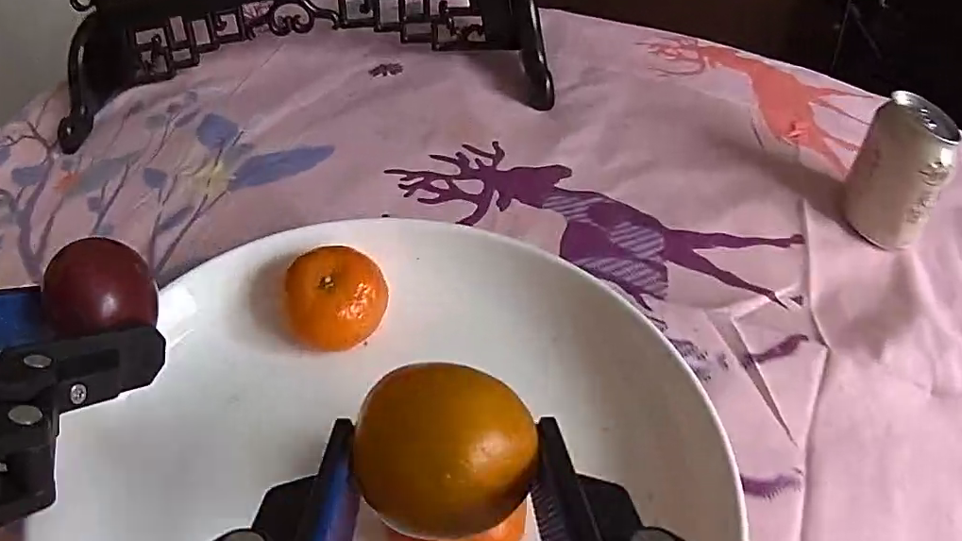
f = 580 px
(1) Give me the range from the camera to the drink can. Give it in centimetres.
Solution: roughly 25.4 centimeters
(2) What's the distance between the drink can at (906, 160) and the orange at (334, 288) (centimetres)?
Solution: roughly 32.0 centimeters
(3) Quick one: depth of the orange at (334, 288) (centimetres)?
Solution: roughly 22.2 centimeters
